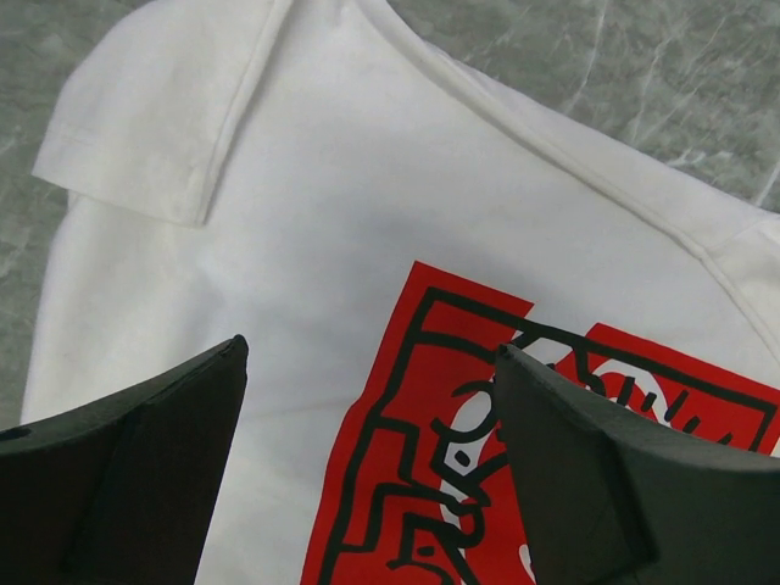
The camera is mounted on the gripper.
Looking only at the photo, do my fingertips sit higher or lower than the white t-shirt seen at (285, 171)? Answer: lower
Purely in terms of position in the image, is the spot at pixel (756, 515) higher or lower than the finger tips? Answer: lower
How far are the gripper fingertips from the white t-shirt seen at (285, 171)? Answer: 11.3 cm
